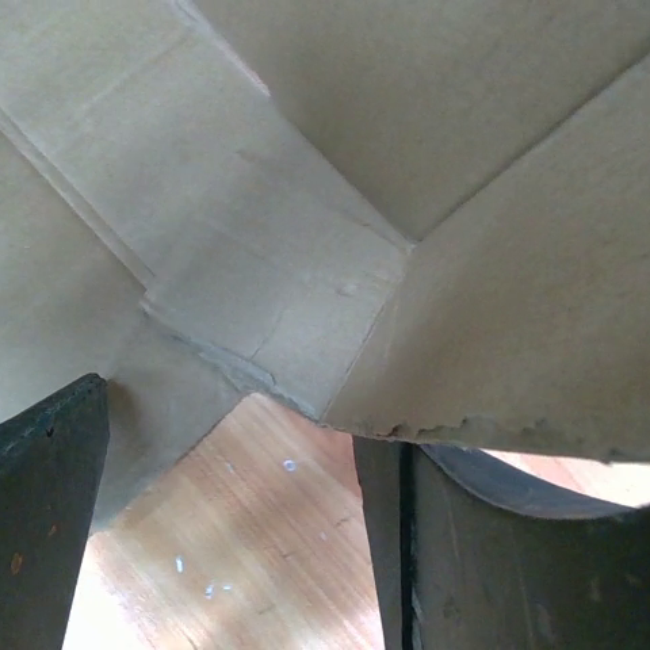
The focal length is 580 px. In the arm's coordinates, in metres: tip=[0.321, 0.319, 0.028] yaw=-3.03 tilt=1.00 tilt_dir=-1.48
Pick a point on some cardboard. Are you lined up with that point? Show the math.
Cardboard: at (60, 206)
Where the gripper would land, going straight down: (229, 392)
Offset right in the image ≈ -0.048 m
Offset up in the image ≈ 0.052 m
Image right, in the arm's axes = (cos(yaw), sin(yaw)) = (cos(-3.03), sin(-3.03)) = (-0.994, -0.111)
Image up, in the arm's axes = (-sin(yaw), cos(yaw)) = (0.111, -0.994)
Move = offset right × image right + offset up × image up = -0.048 × (-0.994, -0.111) + 0.052 × (0.111, -0.994) = (0.053, -0.046) m
Goal = tip + move = (0.321, 0.319) + (0.053, -0.046) = (0.374, 0.273) m
Length of the move = √(0.053² + (-0.046)²) = 0.070 m
Lined up (within 0.02 m)? 0.070 ≥ 0.02, so no
